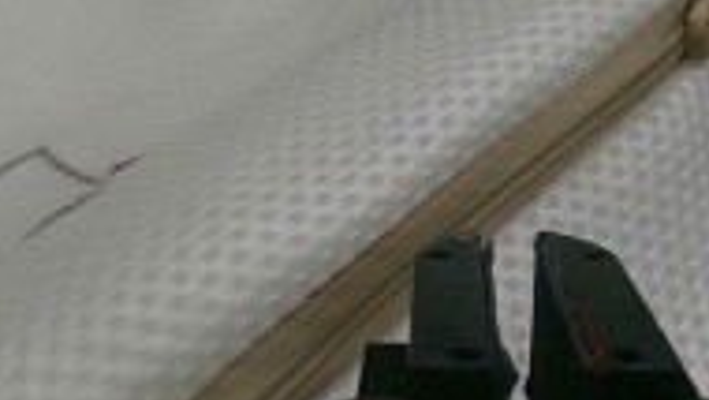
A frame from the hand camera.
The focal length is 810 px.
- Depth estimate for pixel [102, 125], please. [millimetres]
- 244 millimetres
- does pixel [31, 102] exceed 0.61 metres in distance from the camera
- No
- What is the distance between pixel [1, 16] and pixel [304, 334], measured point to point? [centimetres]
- 23.2 centimetres
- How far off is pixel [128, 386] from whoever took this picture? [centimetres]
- 9.5 centimetres
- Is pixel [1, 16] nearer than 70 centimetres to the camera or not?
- Yes
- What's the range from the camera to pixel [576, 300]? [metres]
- 0.086 metres
